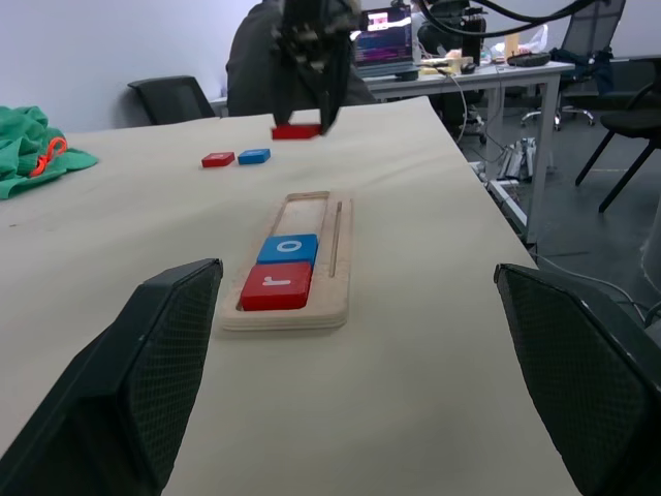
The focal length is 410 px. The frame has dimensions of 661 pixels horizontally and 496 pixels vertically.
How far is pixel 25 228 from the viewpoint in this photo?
0.336 m

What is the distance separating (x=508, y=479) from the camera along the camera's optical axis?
10.4cm

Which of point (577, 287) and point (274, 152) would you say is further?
point (274, 152)

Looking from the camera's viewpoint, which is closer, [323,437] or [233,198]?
[323,437]

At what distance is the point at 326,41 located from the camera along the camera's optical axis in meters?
0.299

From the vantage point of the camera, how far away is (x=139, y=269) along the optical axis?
24.6cm

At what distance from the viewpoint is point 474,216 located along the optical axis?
270 mm

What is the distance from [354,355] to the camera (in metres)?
0.162

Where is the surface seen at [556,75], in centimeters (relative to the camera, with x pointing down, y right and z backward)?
(-57.9, 74.8, -133.2)

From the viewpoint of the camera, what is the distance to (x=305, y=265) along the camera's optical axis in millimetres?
209

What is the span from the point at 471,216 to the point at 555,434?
0.209 m

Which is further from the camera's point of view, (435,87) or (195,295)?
(435,87)

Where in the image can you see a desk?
[495, 71]

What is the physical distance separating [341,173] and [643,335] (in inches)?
12.83

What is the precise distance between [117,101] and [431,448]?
1142 millimetres

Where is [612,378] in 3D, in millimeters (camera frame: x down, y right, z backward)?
(19, 43, -61)

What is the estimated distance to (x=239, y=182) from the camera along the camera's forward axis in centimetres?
38.7

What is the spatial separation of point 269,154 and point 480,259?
0.310m
